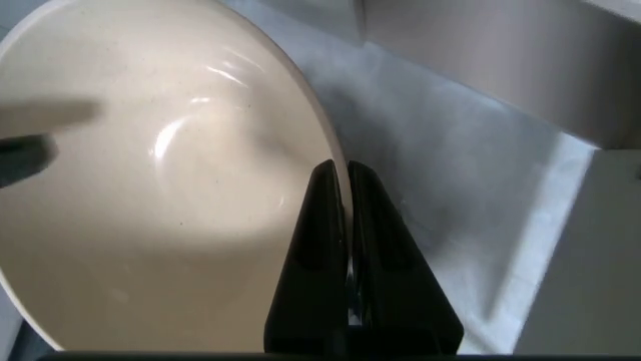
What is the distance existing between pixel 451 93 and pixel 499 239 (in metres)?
0.30

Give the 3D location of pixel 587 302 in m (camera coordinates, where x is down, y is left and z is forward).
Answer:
(0.156, -0.341, 0.410)

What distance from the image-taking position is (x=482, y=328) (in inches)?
26.04

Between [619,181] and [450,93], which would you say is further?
[450,93]

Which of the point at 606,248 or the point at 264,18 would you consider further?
the point at 264,18

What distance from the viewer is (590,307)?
0.40 meters

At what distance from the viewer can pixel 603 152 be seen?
0.47m

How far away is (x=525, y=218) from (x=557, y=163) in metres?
0.12

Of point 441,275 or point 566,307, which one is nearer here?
point 566,307

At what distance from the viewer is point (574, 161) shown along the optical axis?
0.60 metres

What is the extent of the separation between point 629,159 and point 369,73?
0.42 m

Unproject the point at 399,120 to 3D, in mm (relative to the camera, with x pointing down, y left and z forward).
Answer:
(-115, -158, 645)

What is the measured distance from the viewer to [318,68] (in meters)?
0.66

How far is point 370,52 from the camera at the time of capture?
0.64 m

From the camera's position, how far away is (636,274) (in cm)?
35.5

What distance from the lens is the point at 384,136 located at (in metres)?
0.65

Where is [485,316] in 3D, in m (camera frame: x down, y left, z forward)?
(0.277, -0.337, 0.656)

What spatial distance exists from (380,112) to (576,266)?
40.0cm

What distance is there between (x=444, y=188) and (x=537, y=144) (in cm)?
18.4

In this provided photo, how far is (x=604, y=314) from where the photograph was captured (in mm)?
379

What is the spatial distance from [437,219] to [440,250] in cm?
6.5
